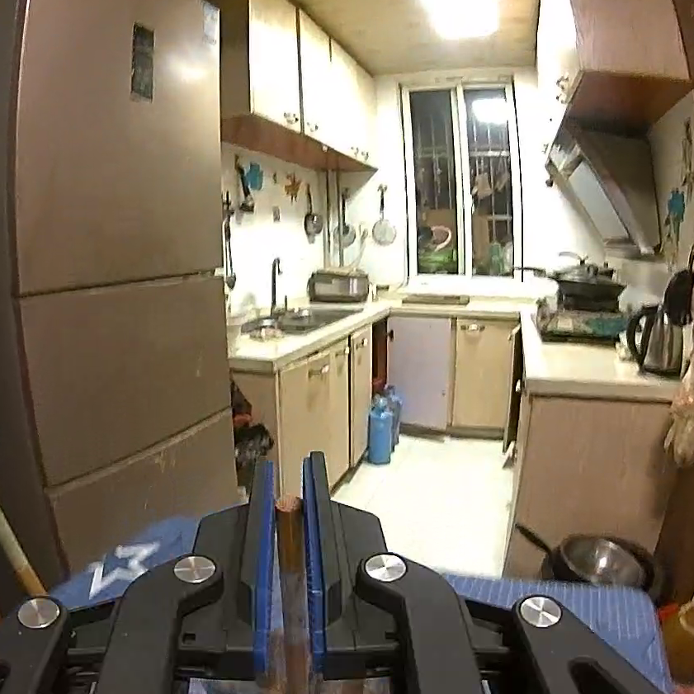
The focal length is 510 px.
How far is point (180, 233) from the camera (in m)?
1.08
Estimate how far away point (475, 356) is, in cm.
273.5
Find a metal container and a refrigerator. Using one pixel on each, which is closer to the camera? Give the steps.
Metal container: at (330, 285), depth ≈ 311.7 cm
Refrigerator: at (69, 117), depth ≈ 79.1 cm
Comparison: 79.1 < 311.7
Closer to the camera: refrigerator
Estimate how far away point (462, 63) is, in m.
2.80
